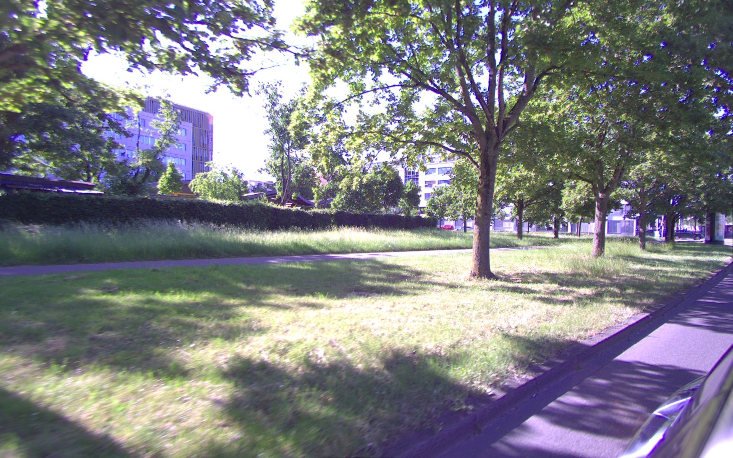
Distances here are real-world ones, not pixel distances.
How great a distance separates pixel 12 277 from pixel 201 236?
23.0 ft

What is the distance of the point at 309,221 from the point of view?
114 feet

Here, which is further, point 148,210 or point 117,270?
point 148,210

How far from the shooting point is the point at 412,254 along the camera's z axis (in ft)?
52.2

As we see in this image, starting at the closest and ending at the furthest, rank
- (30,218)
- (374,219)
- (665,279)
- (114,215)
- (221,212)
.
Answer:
(665,279)
(30,218)
(114,215)
(221,212)
(374,219)

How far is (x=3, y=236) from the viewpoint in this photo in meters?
10.2

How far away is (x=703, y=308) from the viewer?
23.2 feet

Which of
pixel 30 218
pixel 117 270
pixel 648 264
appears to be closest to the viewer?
pixel 117 270

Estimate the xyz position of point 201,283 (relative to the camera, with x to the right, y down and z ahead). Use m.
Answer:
(-3.38, 1.19, 7.98)

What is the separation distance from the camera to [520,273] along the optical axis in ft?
36.3

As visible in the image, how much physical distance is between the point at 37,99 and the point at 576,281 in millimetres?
11263

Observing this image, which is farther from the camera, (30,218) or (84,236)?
(30,218)

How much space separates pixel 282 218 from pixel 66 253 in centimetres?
2115

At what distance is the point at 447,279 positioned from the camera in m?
9.51

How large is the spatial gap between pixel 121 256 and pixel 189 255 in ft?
6.35

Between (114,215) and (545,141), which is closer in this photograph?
(545,141)

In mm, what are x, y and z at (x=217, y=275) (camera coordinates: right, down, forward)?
(-3340, 1143, 8788)

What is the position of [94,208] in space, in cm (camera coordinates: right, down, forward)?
(-1430, -85, 2026)

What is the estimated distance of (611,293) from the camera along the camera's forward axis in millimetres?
7805

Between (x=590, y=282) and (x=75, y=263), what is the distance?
13.7 meters

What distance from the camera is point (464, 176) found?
1093 centimetres

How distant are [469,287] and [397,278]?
1.87 metres

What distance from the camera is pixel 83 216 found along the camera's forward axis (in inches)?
783
